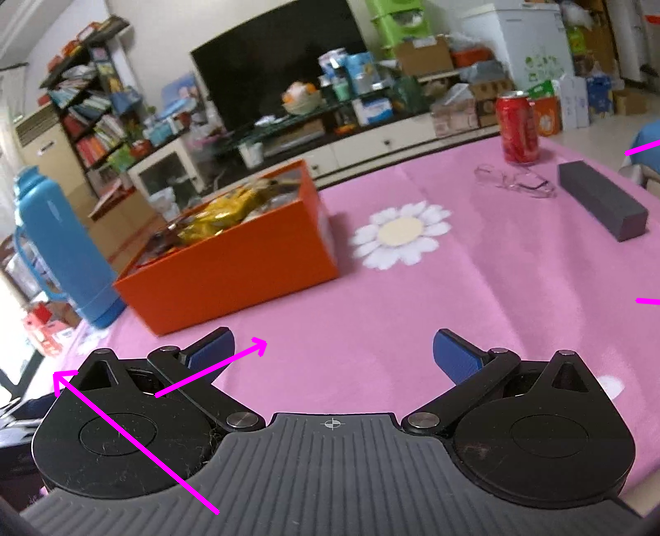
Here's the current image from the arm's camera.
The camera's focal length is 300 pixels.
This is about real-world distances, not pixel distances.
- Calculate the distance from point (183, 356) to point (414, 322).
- Approximately 8.2 inches.
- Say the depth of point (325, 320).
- Approximately 11.9 inches.
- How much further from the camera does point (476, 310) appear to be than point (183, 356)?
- Approximately 6.0 inches.
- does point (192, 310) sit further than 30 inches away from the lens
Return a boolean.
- False
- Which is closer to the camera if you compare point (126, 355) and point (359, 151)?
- Point (126, 355).
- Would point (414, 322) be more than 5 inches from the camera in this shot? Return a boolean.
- True
